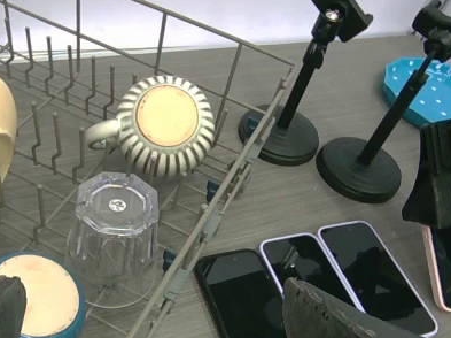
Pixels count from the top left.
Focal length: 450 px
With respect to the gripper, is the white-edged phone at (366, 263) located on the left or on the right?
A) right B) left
A
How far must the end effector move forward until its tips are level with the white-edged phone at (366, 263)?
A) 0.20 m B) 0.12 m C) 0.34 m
A
